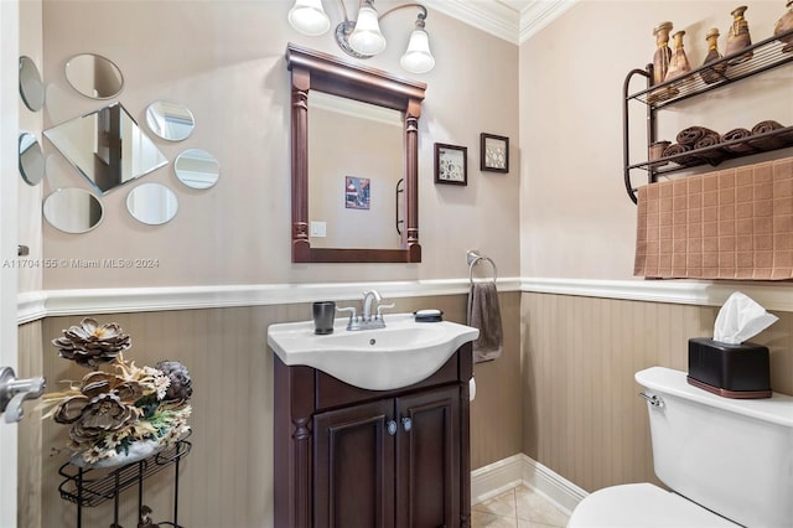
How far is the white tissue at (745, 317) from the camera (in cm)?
114.7
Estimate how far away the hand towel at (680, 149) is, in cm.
129.3
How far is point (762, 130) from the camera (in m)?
1.108
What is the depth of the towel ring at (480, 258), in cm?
190.3
